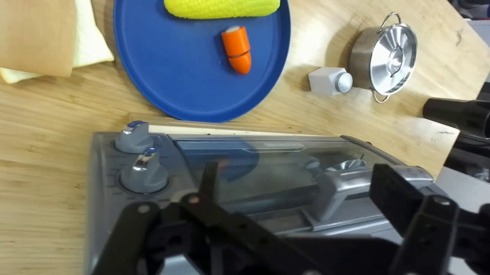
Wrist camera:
Which has the shorter real-world length, the white shaker or the pot @ (383, 54)? -> The white shaker
From the viewpoint of the camera, is the white shaker to the right or left of the blue plate @ (184, 76)? -> Right
Compared with the blue plate @ (184, 76), which side is the pot @ (383, 54) on in the image, left or right? -> Right
